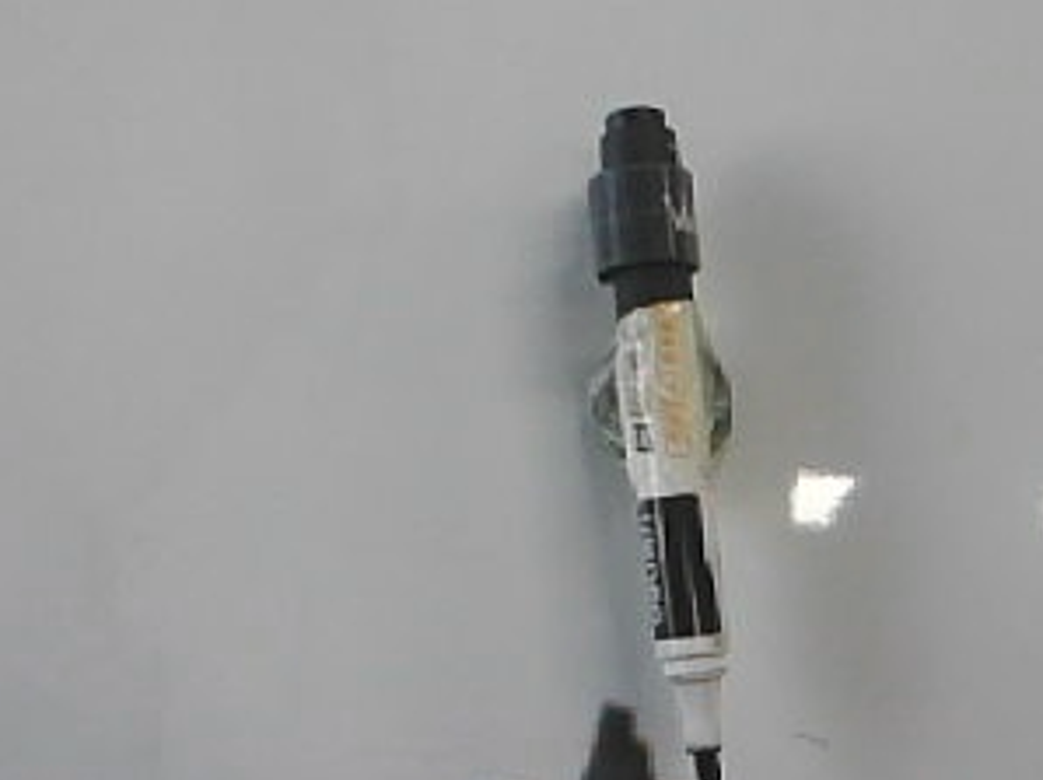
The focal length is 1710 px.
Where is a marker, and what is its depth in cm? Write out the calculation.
Position in the image: (638, 194)
Edges: (626, 454), (713, 444)
Span in pixels = √((713 − 626)² + (454 − 444)²) = 88 px
Physical span ≈ 1.8 cm
Distance from the camera = focal length × physical span / span in pixels = 1710 × 1.8 / 88 = 35.0 cm
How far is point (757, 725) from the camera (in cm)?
36.2
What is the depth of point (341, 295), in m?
0.373
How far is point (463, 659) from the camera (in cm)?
36.5
